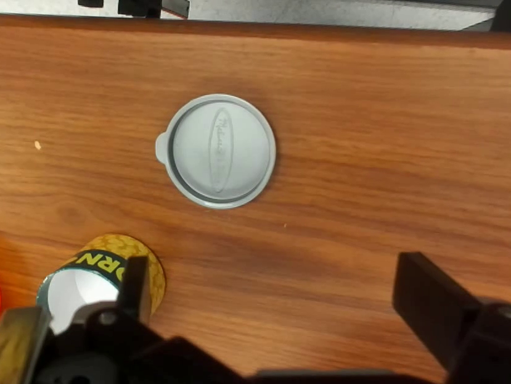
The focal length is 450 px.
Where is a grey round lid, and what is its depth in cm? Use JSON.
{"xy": [216, 144], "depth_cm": 26.1}
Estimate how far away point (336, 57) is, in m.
0.233
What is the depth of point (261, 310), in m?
0.288
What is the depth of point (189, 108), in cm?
25.6
